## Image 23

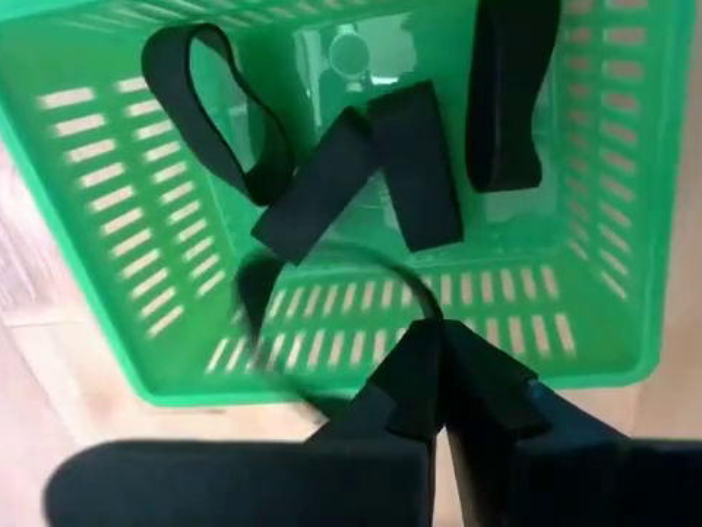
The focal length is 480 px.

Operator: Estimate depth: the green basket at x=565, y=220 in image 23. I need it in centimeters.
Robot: 15.1 centimeters
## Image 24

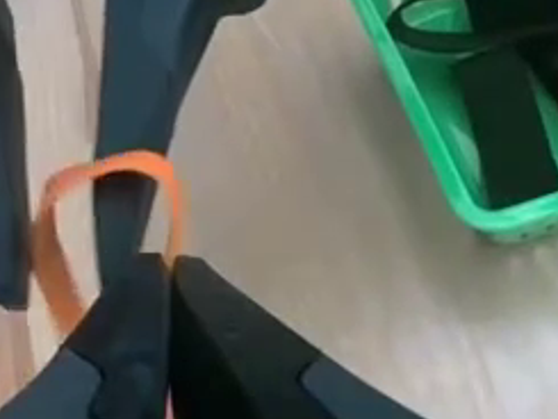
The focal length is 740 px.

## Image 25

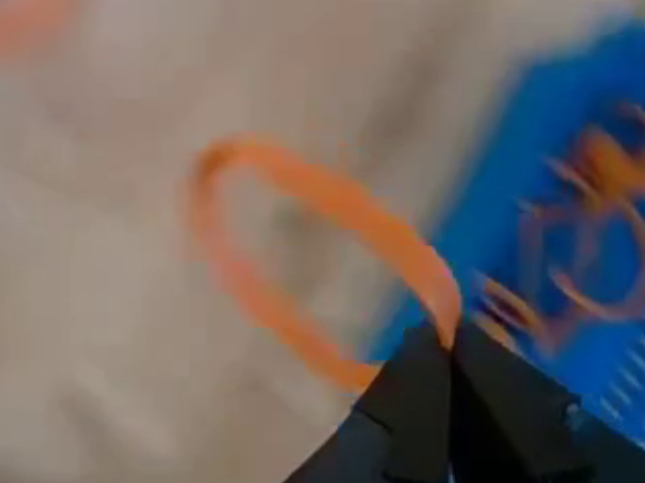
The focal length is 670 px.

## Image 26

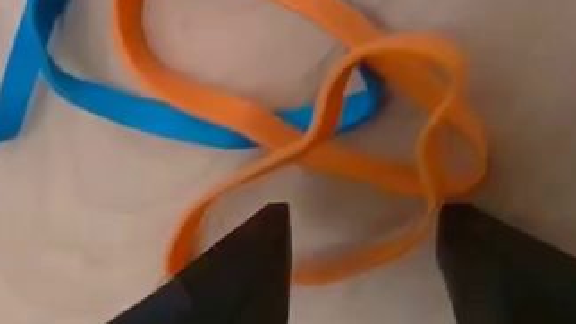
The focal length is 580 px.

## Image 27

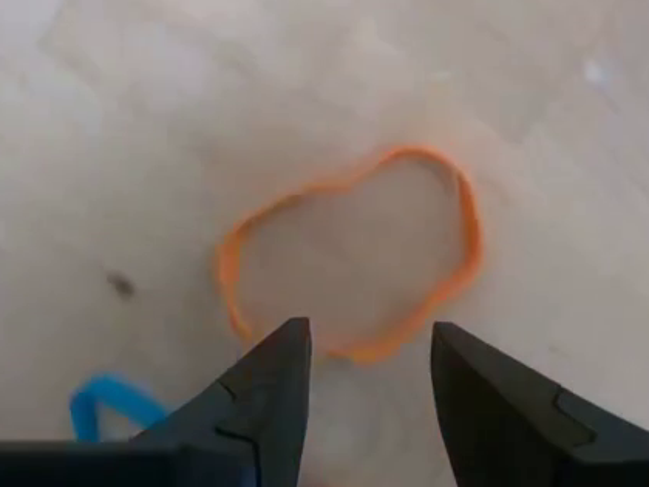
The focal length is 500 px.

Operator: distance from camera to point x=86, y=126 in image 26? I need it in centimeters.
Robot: 11.7 centimeters
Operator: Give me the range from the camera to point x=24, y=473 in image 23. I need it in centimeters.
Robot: 28.8 centimeters
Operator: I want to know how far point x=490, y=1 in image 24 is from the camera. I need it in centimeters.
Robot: 24.7 centimeters
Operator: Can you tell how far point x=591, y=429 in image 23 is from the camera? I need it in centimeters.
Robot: 5.8 centimeters
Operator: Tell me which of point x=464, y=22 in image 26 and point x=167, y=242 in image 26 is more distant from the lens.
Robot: point x=167, y=242 in image 26
